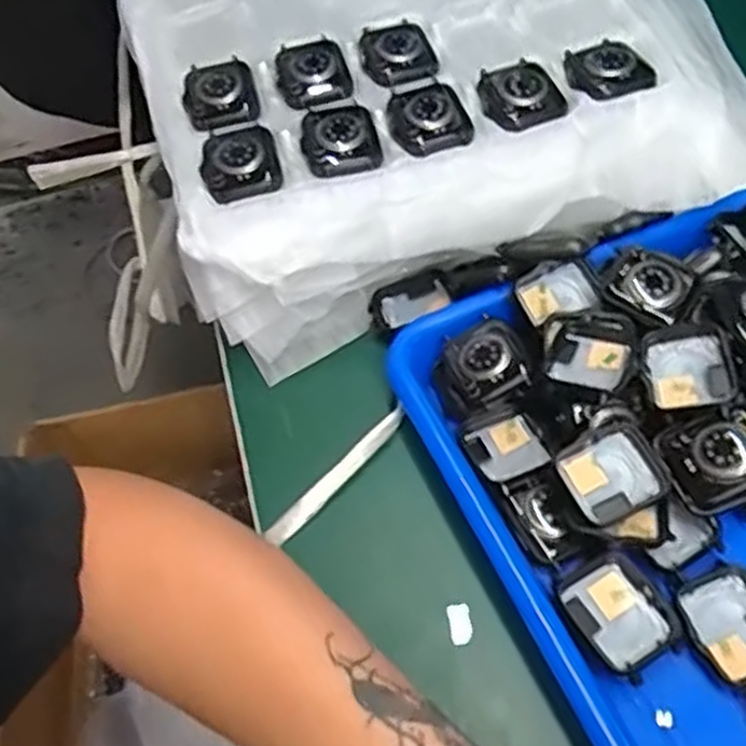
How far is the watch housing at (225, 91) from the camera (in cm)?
42.2
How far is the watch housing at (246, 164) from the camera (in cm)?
39.2
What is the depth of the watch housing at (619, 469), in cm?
34.1
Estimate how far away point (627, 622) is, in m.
0.312
